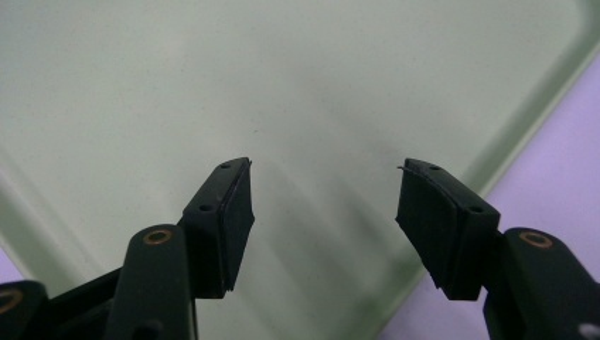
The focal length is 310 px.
- bare tray position in the image: (212, 85)
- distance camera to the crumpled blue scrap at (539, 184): not visible
